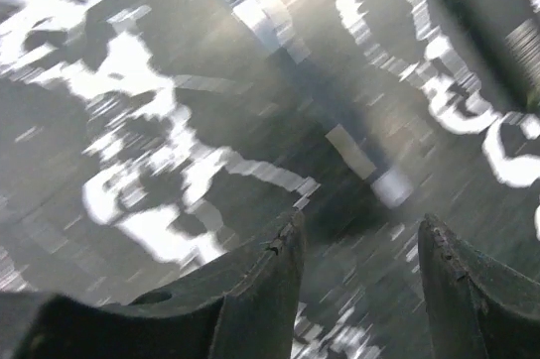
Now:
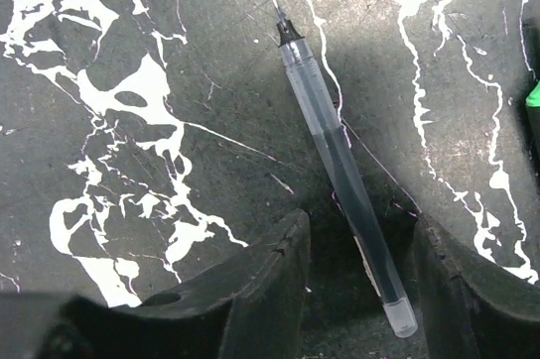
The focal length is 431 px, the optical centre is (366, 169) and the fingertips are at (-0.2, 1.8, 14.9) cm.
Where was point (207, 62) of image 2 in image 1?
[172, 22]
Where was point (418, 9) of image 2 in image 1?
out of view
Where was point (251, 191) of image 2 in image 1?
[241, 118]
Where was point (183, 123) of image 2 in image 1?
[167, 81]
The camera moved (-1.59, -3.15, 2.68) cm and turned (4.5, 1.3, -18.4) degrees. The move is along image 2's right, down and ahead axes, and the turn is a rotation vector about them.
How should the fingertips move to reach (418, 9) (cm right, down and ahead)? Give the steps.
In image 1: out of view, so can't triangulate
Depth ≈ 13.7 cm
Right of the camera = (x - centre x) * depth / focal length = (418 - 366) * 13.7 / 431 = 1.7 cm
Down from the camera = (y - centre y) * depth / focal length = (9 - 169) * 13.7 / 431 = -5.1 cm
From the fingertips = (right, down, depth) - fingertips = (1.7, -5.1, 13.7) - (-0.2, 1.8, 14.9) = (1.9, -6.9, -1.2) cm
Between the fingers? no
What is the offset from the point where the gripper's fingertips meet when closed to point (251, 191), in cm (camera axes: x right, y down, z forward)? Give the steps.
In image 1: (241, 118)
Lens distortion: small
Corrected for the turn = (241, 118) rotated by (-4.5, -1.3, 18.4) degrees = (249, 113)
Parallax in y = 113 - 191 = -78 px
Pixels from centre = 113 - 169 = -56 px
Depth = (focal length * move down - pixels from centre * move ahead) / parallax = (431 * (-3.15) - (-56) * 2.68) / (-78) = (-1357.65 - (-150.08)) / (-78) = -1207.57 / (-78) = 15.5 cm
Right of the camera = (x - centre x) * depth / focal length = (251 - 366) * 15.5 / 431 = -4.1 cm
Down from the camera = (y - centre y) * depth / focal length = (191 - 169) * 15.5 / 431 = 0.8 cm
From the fingertips = (right, down, depth) - fingertips = (-4.1, 0.8, 15.5) - (-0.2, 1.8, 14.9) = (-3.9, -1.0, 0.6) cm
Between the fingers? maybe
